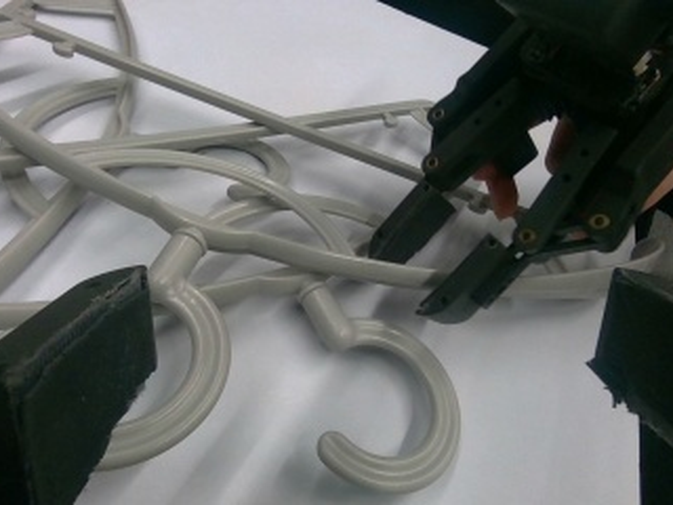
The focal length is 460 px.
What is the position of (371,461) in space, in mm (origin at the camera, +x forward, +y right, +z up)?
(157, 12, -72)

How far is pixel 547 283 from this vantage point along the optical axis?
0.216 metres

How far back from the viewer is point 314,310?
0.186 m

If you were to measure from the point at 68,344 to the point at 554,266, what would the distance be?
0.779 ft

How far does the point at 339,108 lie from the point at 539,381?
22.3 cm

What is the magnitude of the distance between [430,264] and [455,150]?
2.75 inches

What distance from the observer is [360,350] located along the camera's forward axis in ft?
0.641

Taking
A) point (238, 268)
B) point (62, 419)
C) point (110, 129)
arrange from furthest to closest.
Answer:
point (110, 129)
point (238, 268)
point (62, 419)

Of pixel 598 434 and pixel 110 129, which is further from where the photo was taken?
pixel 110 129

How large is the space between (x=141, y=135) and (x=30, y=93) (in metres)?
0.081

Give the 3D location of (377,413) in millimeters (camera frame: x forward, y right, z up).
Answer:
(178, 16, -63)

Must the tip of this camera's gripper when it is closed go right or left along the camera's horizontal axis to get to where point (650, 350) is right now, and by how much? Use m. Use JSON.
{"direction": "right", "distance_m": 0.043}

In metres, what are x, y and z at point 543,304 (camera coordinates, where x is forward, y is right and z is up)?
(0.243, 0.110, -0.028)

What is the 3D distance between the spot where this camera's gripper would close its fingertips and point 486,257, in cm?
7.1

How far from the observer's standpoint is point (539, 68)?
6.73 inches

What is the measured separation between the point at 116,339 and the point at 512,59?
7.14 inches

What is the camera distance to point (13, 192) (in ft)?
0.651

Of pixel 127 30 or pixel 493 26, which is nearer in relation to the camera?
pixel 127 30

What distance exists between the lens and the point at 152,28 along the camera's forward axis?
1.129ft

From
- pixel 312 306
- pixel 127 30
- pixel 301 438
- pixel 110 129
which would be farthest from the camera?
pixel 127 30

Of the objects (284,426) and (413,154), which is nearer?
(284,426)

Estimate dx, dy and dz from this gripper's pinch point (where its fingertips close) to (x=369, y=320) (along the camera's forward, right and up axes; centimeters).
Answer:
(7.8, 0.5, -2.1)

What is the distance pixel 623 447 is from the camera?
0.641 ft

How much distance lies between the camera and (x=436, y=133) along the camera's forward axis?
0.206m

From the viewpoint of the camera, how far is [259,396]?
17.2 cm

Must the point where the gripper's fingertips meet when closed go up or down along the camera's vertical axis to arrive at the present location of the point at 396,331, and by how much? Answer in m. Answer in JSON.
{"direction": "down", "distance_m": 0.026}

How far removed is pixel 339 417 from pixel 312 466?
0.021 meters
